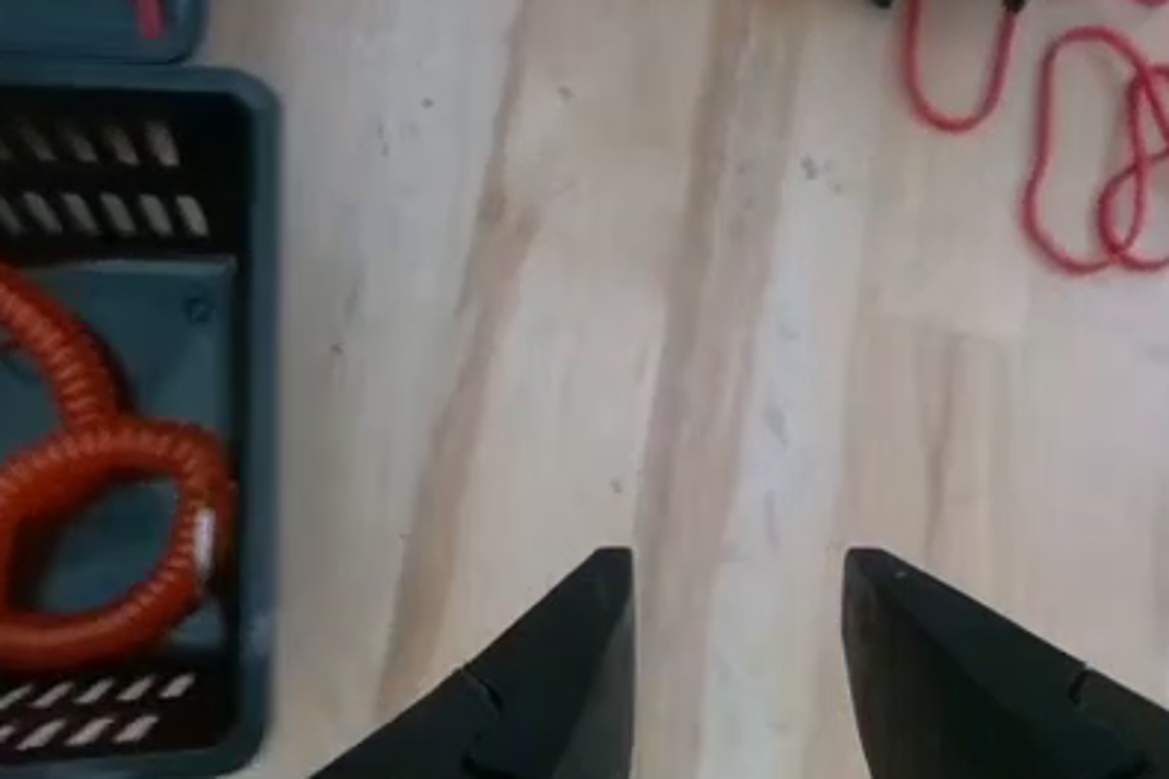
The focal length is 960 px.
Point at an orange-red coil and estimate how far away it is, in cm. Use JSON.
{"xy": [54, 476], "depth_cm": 17.4}
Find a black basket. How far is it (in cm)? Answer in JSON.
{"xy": [92, 169], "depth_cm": 17.4}
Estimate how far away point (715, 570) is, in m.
0.216
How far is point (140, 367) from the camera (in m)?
0.197
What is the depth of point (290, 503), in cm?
20.0
